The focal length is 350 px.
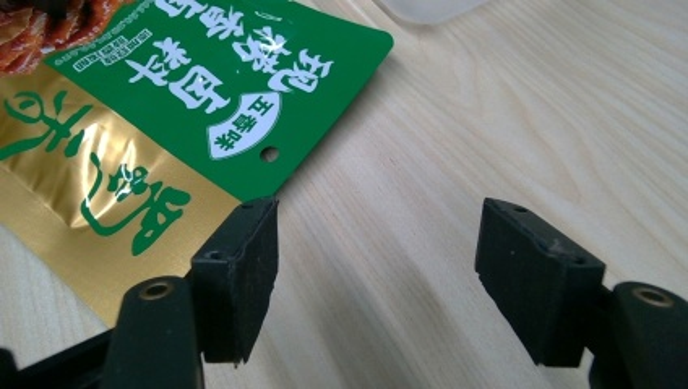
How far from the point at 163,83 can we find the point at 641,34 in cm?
24.5

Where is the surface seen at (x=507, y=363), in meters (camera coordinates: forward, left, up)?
(0.119, -0.056, -0.057)

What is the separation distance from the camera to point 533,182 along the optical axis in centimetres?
15.0

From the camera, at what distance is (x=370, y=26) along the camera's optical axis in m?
0.190

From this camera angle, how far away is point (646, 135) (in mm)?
160

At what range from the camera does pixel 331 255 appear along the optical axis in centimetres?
13.6

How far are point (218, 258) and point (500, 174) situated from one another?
126 millimetres

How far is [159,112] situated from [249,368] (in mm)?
108

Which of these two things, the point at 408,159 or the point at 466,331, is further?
the point at 408,159

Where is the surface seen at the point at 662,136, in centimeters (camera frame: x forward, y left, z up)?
(16.0, -14.6, 2.7)

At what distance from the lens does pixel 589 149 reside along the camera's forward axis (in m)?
0.157

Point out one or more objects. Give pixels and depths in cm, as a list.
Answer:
- pouch [163,104]: 14.9 cm

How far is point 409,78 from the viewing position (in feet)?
0.572

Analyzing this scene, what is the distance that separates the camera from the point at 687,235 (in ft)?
0.457

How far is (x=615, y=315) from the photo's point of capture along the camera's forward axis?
2.38 inches

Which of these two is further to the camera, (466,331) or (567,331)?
(466,331)

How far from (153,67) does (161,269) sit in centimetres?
9.0

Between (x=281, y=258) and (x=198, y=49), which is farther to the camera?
(x=198, y=49)
